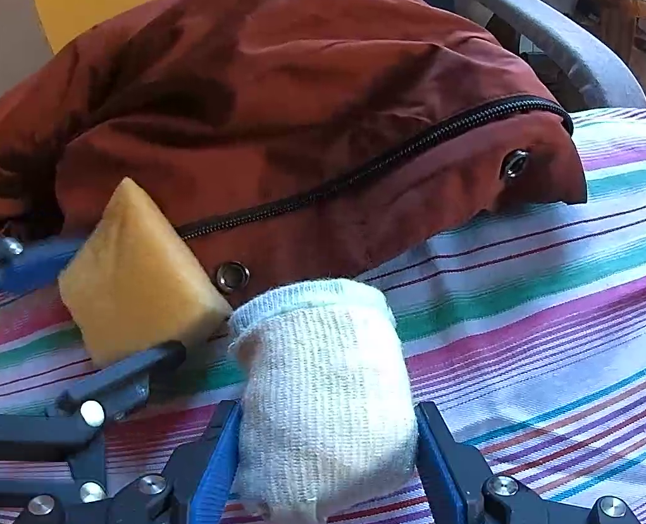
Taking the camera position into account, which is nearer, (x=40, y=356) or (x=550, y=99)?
(x=550, y=99)

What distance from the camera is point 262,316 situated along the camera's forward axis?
11.6 centimetres

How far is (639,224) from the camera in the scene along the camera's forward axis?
0.510 feet

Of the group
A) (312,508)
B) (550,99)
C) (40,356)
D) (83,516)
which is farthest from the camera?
(40,356)

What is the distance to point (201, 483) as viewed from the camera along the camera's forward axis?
71 millimetres

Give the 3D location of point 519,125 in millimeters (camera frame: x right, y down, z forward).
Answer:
(81, -59, 141)

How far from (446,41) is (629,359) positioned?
0.17 meters

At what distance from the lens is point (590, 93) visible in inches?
10.95

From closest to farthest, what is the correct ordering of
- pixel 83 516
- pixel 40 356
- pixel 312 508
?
pixel 83 516
pixel 312 508
pixel 40 356

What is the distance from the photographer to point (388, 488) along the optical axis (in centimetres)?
9.3

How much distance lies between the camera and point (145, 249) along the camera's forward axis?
0.14 meters

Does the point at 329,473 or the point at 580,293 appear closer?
the point at 329,473

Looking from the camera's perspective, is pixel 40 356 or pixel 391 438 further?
pixel 40 356

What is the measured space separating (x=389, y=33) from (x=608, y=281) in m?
0.15

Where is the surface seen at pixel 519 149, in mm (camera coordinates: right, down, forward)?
(81, -49, 143)

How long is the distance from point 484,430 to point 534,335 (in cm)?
4.5

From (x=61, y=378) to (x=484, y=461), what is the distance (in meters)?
0.22

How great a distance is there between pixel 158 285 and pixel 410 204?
4.23 inches

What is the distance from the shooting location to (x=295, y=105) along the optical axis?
0.16 m

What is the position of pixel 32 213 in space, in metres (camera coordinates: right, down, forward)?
(-0.212, -0.041, 0.226)

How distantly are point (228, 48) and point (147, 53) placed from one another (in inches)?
2.15

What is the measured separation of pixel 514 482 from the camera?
6.7 cm

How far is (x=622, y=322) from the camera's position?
132mm
